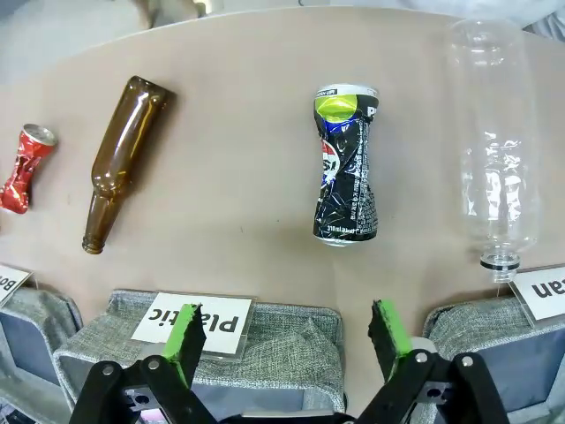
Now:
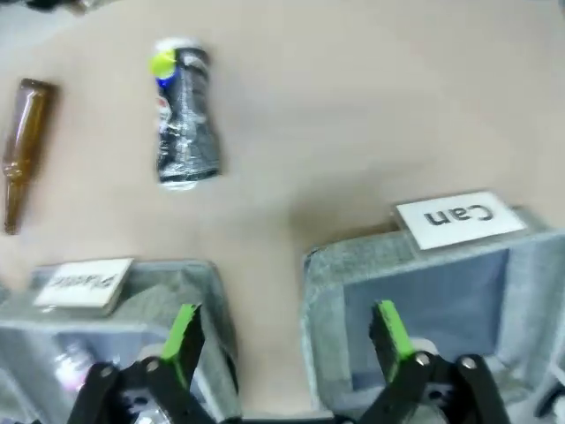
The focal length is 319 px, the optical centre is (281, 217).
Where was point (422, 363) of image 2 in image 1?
on the gripper
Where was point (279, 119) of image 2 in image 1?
[429, 183]
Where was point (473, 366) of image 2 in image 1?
on the gripper
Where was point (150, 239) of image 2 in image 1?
[274, 283]
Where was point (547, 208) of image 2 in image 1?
out of view
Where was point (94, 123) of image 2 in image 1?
[223, 147]
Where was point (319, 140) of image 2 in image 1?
[460, 209]
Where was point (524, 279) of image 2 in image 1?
out of view
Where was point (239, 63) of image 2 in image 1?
[398, 118]
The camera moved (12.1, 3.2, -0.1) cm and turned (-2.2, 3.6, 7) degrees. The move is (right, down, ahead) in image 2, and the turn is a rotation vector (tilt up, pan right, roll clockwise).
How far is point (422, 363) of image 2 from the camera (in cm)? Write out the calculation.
Match in image 1: it moves with the camera, so can't triangulate
Depth by eye ≈ 8.9 cm
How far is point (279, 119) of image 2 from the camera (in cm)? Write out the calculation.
Match in image 1: (429, 183)
Lens distortion: too large to triangulate
Depth by eye ≈ 29.1 cm
